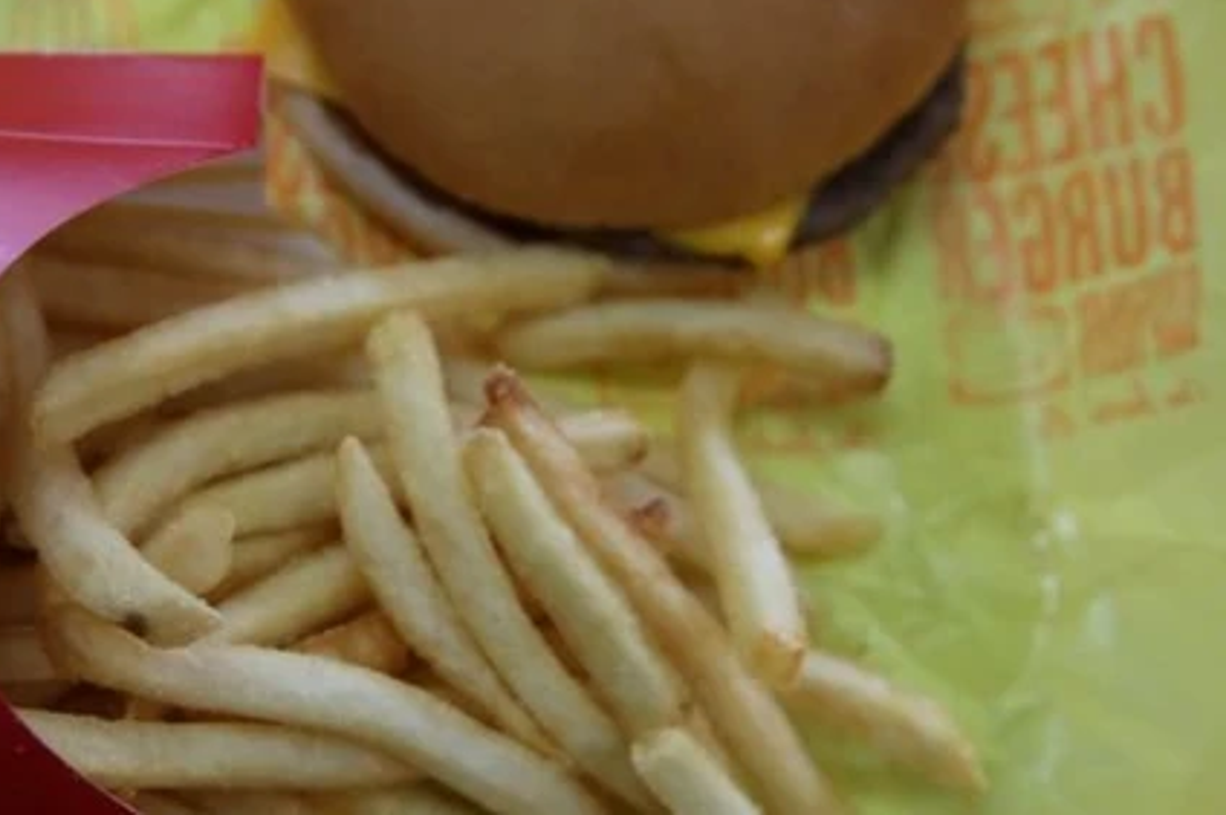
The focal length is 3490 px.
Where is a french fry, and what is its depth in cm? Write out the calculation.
Position in the image: (293, 330)
Endpoints: (39, 394), (599, 261)
Size in the image = √((599 - 39)² + (394 - 261)²) = 576 px
Actual size ≈ 6.8 cm
Depth = focal length × actual size / size in the image = 3490 × 6.8 / 576 = 41.2 cm
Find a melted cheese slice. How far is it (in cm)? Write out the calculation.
Position in the image: (701, 241)
Endpoints: (255, 33), (787, 252)
Size in the image = √((787 - 255)² + (252 - 33)²) = 575 px
Actual size ≈ 7.7 cm
Depth = focal length × actual size / size in the image = 3490 × 7.7 / 575 = 46.7 cm
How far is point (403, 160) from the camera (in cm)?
46.1
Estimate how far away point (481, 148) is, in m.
0.449
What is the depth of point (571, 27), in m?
0.443
